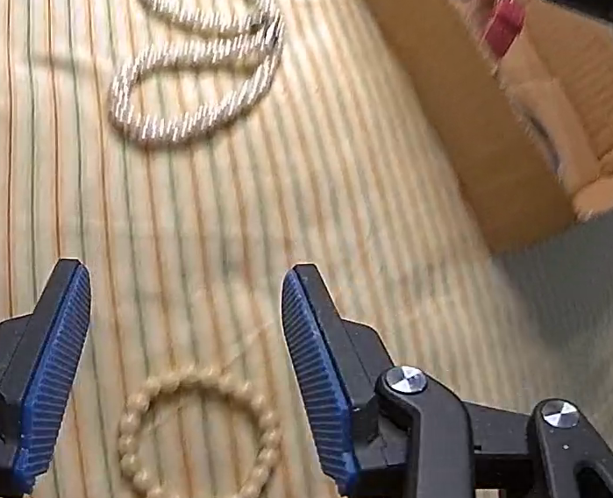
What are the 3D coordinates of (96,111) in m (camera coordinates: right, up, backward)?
(-0.084, 0.055, -0.202)

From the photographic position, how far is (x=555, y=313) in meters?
0.30

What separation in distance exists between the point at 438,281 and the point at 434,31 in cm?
12.5

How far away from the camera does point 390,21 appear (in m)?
0.28

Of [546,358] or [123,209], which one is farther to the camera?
[546,358]

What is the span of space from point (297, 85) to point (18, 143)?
0.440 ft

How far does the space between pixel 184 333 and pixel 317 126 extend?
0.12 meters

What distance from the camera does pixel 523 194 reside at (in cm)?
24.9

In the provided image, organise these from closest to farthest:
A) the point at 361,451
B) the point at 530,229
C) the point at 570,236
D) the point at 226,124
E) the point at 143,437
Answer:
the point at 361,451, the point at 143,437, the point at 226,124, the point at 530,229, the point at 570,236

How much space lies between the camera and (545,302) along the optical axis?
0.30m

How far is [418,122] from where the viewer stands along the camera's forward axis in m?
0.28

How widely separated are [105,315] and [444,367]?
0.15 metres

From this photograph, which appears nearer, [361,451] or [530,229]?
[361,451]

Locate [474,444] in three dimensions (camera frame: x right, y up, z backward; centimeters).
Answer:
(2.7, -3.0, -7.6)

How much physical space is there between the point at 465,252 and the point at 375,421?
20.9 cm

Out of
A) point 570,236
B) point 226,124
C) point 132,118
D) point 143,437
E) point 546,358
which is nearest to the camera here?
point 143,437

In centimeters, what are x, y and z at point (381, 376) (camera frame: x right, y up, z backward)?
(1.3, -2.1, -8.6)

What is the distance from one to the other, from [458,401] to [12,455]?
2.64 inches

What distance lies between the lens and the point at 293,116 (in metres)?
0.25

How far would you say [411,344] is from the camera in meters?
0.24

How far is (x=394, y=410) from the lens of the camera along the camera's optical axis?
81 mm

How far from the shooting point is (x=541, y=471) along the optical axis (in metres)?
0.07
